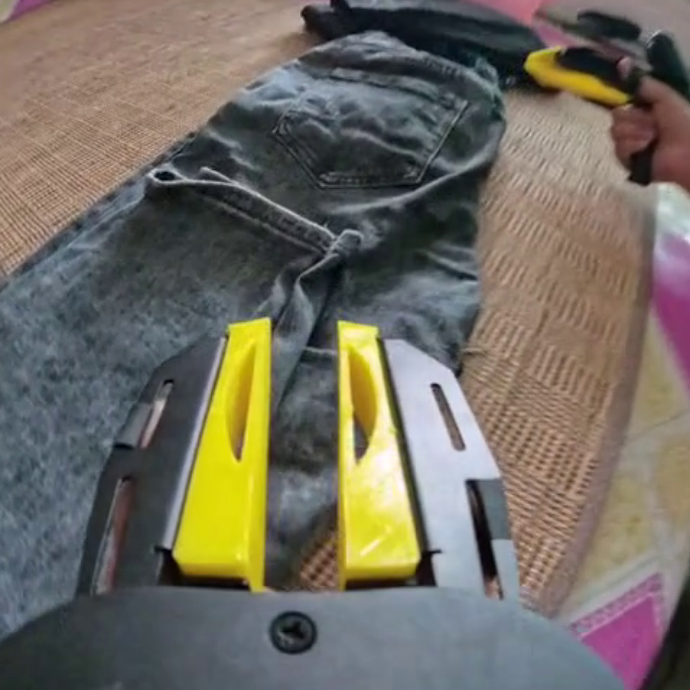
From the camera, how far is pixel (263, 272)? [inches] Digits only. 14.1
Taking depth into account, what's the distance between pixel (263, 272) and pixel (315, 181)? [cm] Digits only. 14.0
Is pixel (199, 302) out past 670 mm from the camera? no
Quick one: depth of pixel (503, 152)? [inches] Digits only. 21.3
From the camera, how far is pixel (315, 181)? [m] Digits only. 0.425
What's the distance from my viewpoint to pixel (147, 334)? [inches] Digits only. 12.2
